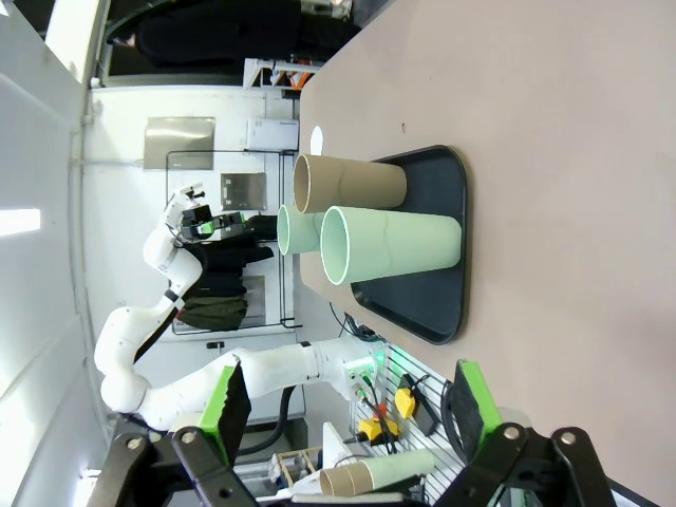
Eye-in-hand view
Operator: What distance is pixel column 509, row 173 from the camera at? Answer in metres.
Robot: 0.37 meters
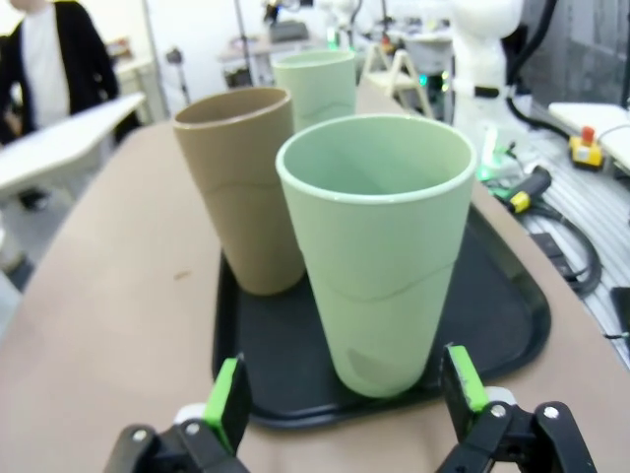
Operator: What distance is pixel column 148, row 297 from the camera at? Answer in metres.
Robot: 0.32 meters
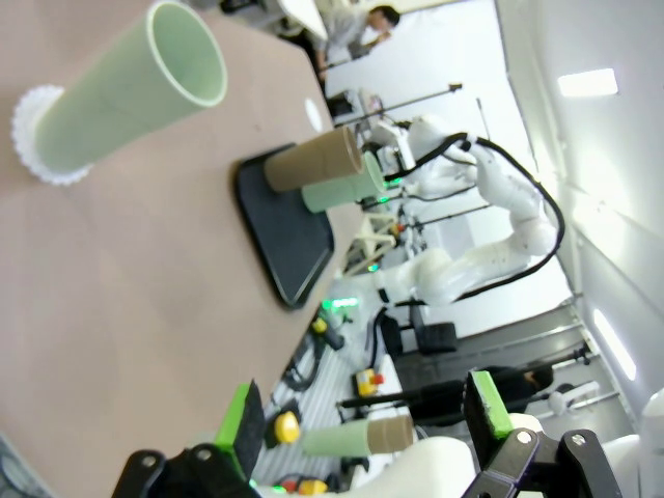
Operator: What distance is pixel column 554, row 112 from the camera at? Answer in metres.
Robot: 2.93 meters
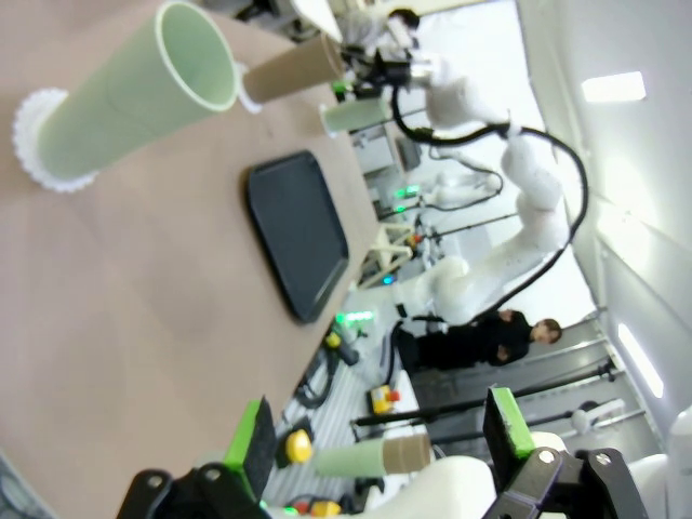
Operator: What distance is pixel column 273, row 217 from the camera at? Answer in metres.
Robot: 0.61 meters
